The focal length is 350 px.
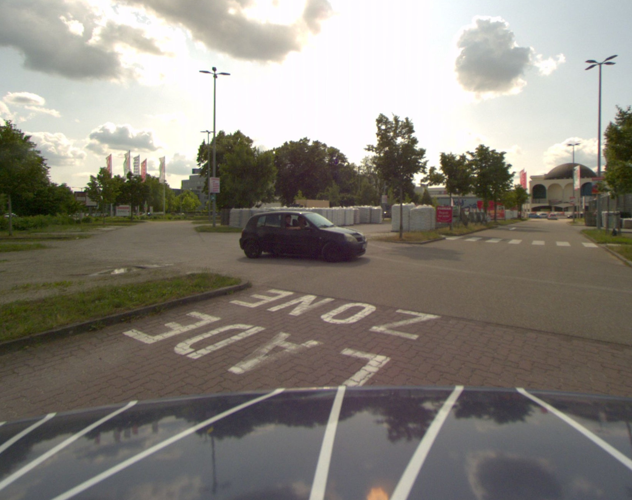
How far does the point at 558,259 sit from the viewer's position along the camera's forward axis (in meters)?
11.2

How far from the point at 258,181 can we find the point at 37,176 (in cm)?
1495

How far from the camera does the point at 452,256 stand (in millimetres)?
11677

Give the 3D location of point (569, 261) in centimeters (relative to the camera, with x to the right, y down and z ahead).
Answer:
(839, 37, 1090)

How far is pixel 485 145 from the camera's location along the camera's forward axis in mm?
31675

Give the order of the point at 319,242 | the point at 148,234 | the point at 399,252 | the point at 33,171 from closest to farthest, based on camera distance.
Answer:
the point at 319,242 → the point at 399,252 → the point at 33,171 → the point at 148,234

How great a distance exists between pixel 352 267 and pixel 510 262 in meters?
5.35

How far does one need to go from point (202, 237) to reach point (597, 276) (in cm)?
1875

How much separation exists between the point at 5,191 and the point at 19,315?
1815 cm

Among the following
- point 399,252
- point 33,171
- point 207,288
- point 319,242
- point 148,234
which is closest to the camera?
point 207,288

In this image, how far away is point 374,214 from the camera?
4310 centimetres

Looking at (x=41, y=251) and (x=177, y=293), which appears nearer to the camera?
(x=177, y=293)

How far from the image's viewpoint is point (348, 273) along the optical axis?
872cm

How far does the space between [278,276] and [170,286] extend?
7.62 feet

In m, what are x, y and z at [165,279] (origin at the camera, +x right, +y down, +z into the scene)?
(-3.09, 0.58, 7.62)

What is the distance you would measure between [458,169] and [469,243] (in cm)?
655

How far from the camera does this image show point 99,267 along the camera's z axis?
10.2m

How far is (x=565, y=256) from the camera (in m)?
12.1

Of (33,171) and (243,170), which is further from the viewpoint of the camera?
(243,170)

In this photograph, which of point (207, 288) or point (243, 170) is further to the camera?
point (243, 170)

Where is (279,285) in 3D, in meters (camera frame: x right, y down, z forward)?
(-0.72, 0.71, 7.40)

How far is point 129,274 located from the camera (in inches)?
361

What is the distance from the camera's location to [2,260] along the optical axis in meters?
11.8
